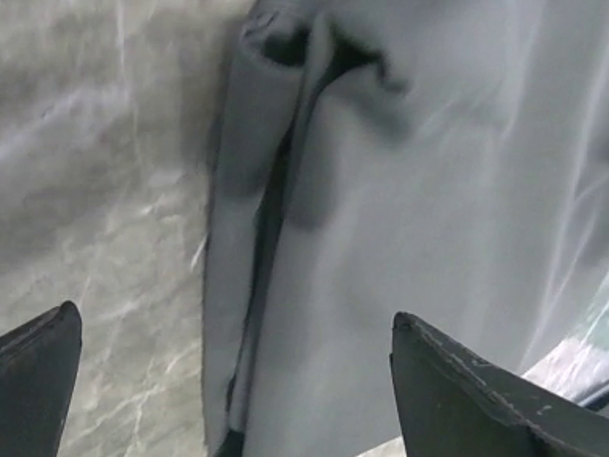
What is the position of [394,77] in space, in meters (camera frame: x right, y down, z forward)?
(0.025, -0.042, 0.177)

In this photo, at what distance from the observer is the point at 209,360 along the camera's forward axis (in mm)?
220

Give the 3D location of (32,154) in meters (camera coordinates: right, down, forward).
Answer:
(-0.068, -0.018, 0.150)

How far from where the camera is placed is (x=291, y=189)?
0.608ft

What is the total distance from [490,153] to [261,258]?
0.095 metres

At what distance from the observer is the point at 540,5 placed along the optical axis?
0.213 m

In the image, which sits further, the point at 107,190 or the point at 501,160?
the point at 501,160

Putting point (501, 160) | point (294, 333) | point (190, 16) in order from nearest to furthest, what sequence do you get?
point (190, 16)
point (294, 333)
point (501, 160)

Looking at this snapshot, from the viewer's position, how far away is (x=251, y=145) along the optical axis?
0.569ft

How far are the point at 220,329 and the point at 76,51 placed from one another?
0.343 ft

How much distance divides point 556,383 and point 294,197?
0.381m

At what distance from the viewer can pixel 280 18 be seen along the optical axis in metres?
0.173

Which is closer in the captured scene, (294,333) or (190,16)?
(190,16)

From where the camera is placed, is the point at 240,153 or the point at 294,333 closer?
the point at 240,153

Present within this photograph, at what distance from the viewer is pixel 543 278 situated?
288 millimetres

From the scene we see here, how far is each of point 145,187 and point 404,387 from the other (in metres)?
0.091

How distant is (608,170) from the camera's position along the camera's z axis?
0.289m

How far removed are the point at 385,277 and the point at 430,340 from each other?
0.100 metres

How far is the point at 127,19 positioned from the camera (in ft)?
0.491

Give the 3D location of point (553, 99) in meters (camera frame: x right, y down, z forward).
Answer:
(0.093, -0.048, 0.238)

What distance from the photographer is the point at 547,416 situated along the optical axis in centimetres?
8.7

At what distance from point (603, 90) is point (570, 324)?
14.3 cm

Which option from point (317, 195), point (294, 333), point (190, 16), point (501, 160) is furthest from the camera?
point (501, 160)
